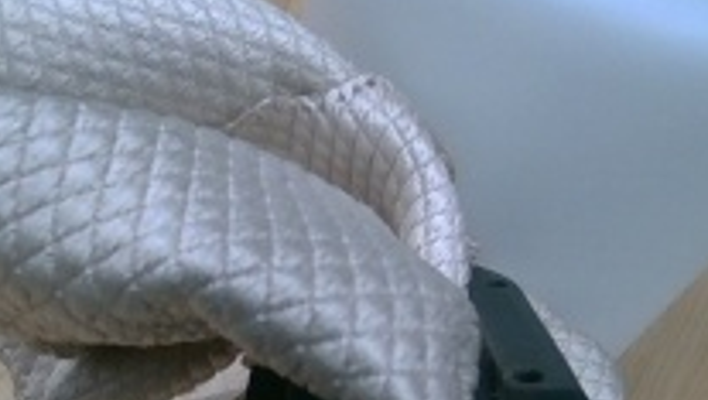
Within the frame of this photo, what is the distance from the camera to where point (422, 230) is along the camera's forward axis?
8.2 cm

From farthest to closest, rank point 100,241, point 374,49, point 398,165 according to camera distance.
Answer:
point 374,49 → point 398,165 → point 100,241

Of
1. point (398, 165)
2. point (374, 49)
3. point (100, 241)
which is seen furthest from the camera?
point (374, 49)

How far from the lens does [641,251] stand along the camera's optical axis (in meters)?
0.114

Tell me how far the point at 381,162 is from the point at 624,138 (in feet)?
0.111

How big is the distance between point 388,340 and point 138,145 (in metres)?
0.027

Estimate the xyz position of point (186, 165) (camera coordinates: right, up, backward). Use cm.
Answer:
(-1.4, 0.3, -6.2)

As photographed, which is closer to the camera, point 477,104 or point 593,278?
point 477,104

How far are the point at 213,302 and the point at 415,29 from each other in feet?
0.156

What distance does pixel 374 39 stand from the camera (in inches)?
4.19

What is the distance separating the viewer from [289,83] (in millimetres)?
79

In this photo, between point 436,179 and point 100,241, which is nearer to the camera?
point 100,241

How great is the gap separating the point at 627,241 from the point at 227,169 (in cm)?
7.1

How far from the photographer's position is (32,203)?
0.195 ft

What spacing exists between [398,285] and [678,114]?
46mm

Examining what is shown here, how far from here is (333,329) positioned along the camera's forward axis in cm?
6.3

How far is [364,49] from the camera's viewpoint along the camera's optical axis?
0.110 metres

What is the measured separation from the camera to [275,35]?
0.259 ft

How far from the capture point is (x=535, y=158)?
0.334ft

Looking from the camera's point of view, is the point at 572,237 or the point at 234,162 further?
the point at 572,237

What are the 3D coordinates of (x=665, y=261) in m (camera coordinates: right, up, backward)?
(0.048, -0.010, -0.117)

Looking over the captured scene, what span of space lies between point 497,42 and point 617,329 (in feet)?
0.226

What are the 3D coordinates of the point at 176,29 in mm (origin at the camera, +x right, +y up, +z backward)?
(-18, 17, -76)
